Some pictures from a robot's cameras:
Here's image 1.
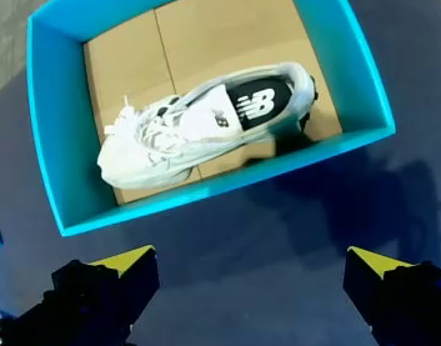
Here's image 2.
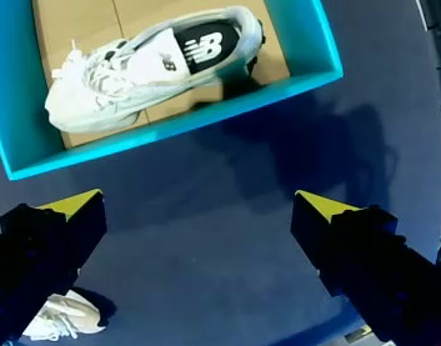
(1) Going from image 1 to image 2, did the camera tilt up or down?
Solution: Down
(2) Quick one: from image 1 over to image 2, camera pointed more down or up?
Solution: Down
